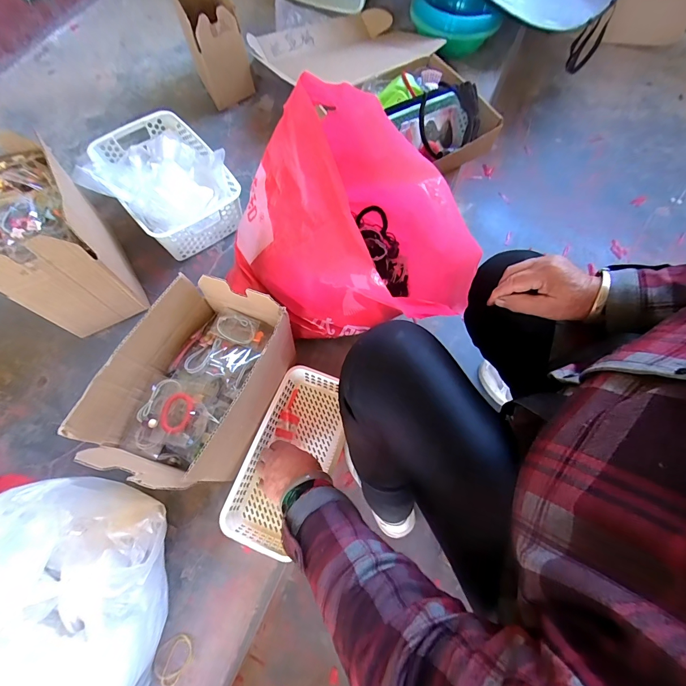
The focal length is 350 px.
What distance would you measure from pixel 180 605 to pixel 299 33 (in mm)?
1332

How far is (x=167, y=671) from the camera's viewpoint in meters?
0.462

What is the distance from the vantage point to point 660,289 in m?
0.350

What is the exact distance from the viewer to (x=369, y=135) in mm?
475

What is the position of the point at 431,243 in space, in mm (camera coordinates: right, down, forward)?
(137, -155, 541)

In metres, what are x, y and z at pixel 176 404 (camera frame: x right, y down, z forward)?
(-0.222, 0.082, 0.461)

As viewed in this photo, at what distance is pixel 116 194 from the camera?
634 millimetres

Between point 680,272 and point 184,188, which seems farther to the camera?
point 184,188

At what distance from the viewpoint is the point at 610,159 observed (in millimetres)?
1072

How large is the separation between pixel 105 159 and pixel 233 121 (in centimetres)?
32.2

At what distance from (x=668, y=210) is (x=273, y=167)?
3.808 ft

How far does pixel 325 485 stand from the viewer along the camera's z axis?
0.442 meters

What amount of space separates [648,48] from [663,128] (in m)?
0.433

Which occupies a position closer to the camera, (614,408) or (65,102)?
(614,408)

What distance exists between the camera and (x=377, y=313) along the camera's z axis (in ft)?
1.917

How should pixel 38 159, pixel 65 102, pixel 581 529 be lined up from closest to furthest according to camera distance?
pixel 581 529 < pixel 38 159 < pixel 65 102

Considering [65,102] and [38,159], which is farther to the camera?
[65,102]

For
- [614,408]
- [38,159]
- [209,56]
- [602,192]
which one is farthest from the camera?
[602,192]

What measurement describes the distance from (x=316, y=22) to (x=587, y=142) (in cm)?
90.3

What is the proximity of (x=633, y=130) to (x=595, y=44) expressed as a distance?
0.295 m

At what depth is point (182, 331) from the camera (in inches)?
19.25

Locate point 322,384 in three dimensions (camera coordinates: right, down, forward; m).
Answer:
(-0.035, 0.072, 0.602)

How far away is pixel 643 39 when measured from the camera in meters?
1.283
